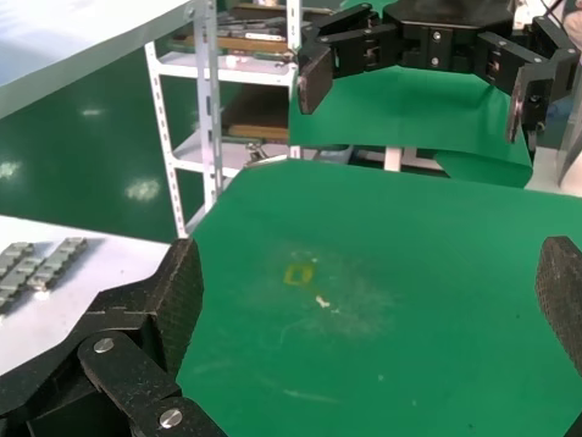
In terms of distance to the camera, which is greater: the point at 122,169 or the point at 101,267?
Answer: point at 122,169
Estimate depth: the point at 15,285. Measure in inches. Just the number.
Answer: 31.8
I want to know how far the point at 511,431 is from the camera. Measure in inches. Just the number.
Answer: 18.4
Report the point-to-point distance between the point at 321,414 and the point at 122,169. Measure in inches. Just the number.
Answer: 98.8
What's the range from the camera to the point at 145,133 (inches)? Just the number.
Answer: 123.4
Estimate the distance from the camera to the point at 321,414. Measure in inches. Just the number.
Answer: 19.1
